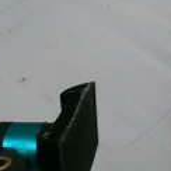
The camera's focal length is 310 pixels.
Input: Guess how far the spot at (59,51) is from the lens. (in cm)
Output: 39.0
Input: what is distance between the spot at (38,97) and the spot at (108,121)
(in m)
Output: 0.092
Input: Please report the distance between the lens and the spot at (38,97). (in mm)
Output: 345
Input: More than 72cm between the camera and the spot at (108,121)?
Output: nope
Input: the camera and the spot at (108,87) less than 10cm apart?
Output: nope
